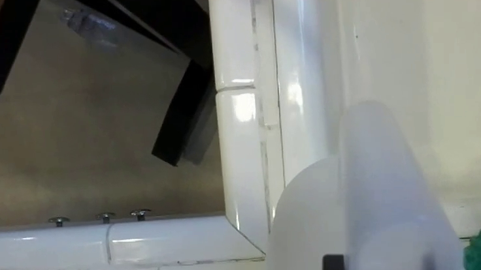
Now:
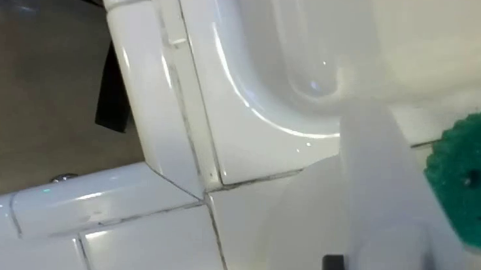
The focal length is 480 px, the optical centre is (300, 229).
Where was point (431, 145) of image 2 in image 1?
[469, 239]
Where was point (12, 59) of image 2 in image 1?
[87, 86]
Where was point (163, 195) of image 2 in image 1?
[235, 246]
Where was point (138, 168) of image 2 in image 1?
[219, 220]
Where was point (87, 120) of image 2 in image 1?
[144, 150]
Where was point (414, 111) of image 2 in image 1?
[459, 210]
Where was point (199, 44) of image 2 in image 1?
[288, 130]
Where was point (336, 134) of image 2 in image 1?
hidden
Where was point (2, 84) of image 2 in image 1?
[74, 106]
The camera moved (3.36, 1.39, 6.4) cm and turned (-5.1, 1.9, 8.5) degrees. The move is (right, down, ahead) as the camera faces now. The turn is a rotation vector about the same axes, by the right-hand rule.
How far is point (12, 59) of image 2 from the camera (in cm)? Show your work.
In image 1: (87, 86)
Lens distortion: small
With the camera's turn undone = (87, 86) rotated by (5.1, -1.9, -8.5) degrees = (38, 72)
Parallax in x = 38 − 12 = 26 px
Pixels from centre = 38 − 300 = -262 px
Depth = (focal length × move right − pixels from centre × move ahead) / parallax = (480 × 3.36 − (-262) × 6.4) / 26 = (1612.8 − (-1676.8)) / 26 = 3289.6 / 26 = 126.5 cm
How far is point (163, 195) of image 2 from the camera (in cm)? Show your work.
In image 1: (235, 246)
Lens distortion: small
With the camera's turn undone = (235, 246) rotated by (5.1, -1.9, -8.5) degrees = (219, 214)
Parallax in x = 219 − 163 = 56 px
Pixels from centre = 219 − 300 = -81 px
Depth = (focal length × move right − pixels from centre × move ahead) / parallax = (480 × 3.36 − (-81) × 6.4) / 56 = (1612.8 − (-518.4)) / 56 = 2131.2 / 56 = 38.1 cm
